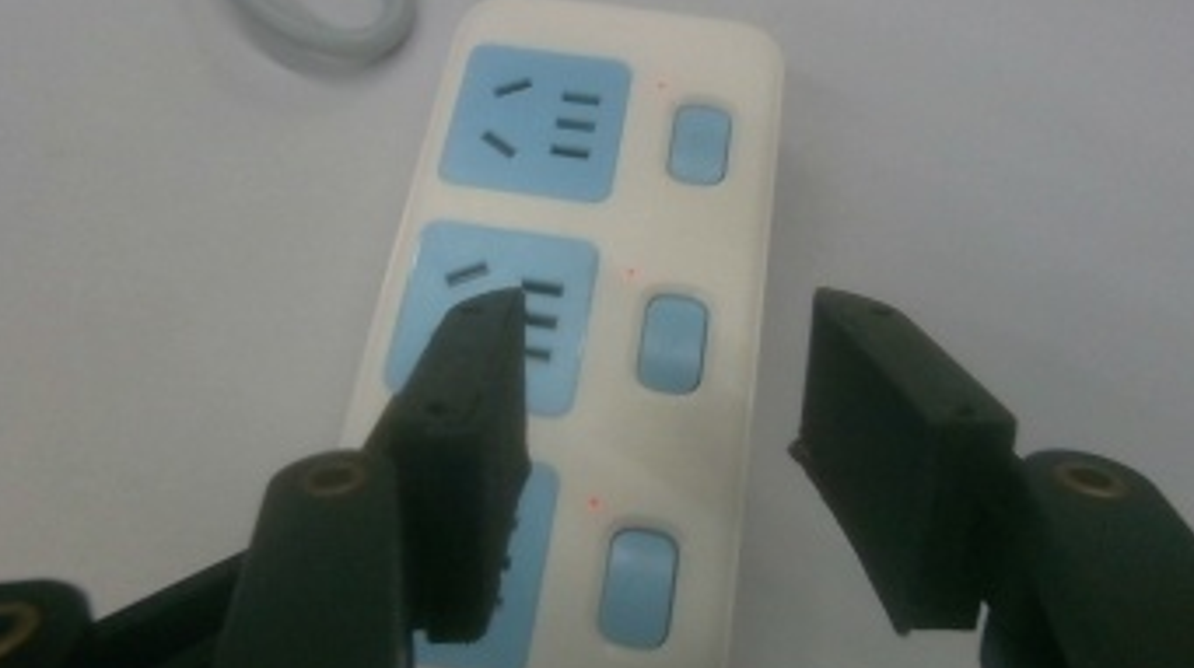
Is the small blue switch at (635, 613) narrow enough to fit between gripper fingers that open to 2.3 cm?
yep

The power strip doesn't move. Which direction in the frame, up or down, does the small blue switch have to travel to reach it?
up

